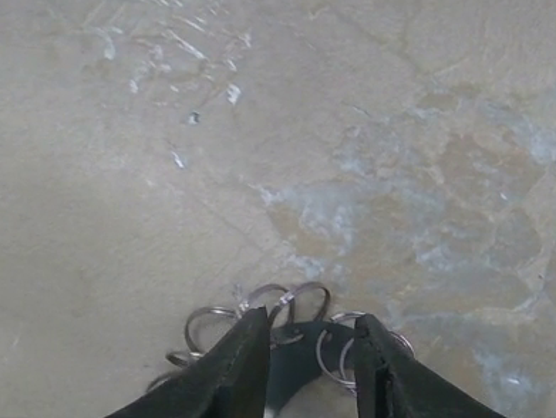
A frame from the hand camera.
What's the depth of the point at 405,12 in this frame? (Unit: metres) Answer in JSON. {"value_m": 0.167}
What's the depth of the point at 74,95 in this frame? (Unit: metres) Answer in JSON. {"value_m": 0.178}
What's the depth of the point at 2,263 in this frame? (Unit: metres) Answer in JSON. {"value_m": 0.181}
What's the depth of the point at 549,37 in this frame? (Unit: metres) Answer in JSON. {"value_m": 0.162}
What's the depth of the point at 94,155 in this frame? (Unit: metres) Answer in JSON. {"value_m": 0.177}
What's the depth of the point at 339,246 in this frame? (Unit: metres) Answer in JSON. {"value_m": 0.168}
